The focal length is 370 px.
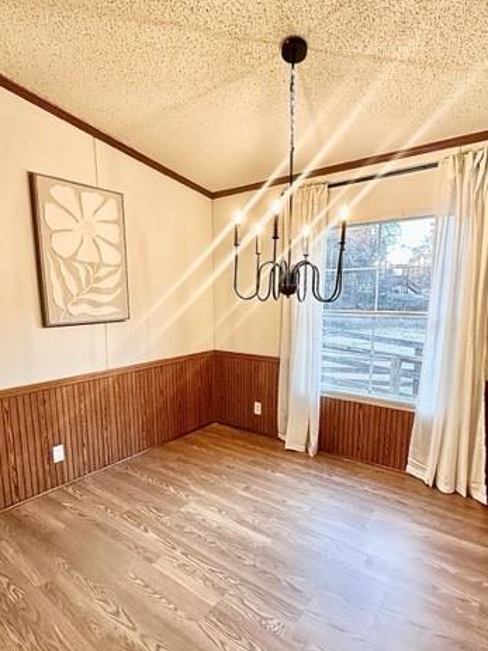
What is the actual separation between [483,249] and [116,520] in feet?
9.57

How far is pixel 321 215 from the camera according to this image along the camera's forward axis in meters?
3.12

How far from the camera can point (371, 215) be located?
9.87 ft

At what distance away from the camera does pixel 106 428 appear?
303 cm

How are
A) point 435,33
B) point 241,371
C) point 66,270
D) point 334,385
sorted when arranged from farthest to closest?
point 241,371 → point 334,385 → point 66,270 → point 435,33

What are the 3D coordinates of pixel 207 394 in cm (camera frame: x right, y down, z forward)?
(-40, 77, 404)

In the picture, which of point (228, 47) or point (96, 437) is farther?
point (96, 437)

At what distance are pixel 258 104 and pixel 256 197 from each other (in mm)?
1179

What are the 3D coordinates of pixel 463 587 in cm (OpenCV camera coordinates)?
(107, 129, 176)

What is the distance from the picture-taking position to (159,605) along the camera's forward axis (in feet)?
5.38

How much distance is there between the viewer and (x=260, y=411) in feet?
12.3

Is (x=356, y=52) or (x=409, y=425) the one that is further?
(x=409, y=425)

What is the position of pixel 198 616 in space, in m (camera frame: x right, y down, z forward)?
(-0.20, 1.30, 1.58)

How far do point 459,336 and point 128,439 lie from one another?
2710 millimetres

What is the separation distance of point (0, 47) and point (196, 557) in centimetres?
296

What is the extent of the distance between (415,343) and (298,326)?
3.03 ft

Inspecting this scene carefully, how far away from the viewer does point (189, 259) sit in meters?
3.75

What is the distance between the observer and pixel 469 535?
2153mm

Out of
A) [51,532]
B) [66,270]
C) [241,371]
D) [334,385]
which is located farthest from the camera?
[241,371]

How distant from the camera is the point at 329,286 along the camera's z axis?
3.18m

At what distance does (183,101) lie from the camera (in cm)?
252

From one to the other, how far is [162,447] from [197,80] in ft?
9.38

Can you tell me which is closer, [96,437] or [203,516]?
[203,516]
